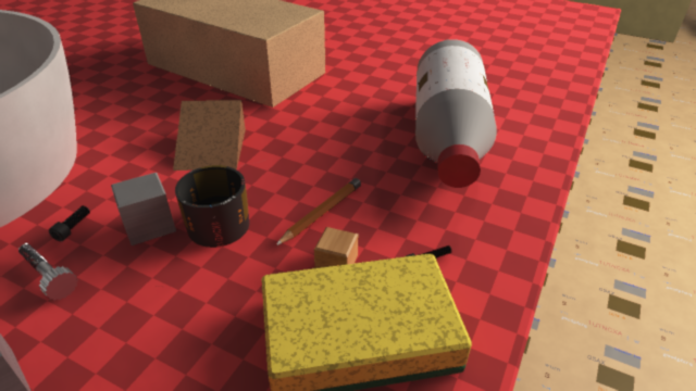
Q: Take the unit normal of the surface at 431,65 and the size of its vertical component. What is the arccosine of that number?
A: Roughly 42°
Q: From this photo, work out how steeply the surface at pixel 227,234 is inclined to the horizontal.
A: Roughly 88°
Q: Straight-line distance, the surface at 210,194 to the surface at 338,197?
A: Roughly 9.4 cm
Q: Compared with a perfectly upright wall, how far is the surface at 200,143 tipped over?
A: Roughly 64°
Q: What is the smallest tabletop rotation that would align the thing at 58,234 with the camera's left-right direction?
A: Roughly 70°
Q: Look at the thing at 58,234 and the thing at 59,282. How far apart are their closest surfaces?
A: Roughly 1.6 cm
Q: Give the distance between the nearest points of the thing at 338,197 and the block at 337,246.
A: Roughly 2.2 cm
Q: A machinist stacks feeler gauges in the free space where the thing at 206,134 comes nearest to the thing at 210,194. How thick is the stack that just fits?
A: Roughly 4.7 cm
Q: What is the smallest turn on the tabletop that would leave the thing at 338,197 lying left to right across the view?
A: Roughly 51°
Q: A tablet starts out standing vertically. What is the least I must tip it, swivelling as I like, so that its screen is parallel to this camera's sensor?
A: Roughly 39°
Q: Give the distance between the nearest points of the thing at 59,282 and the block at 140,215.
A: Roughly 4.0 cm
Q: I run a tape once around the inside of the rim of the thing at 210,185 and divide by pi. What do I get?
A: Roughly 4.2 cm
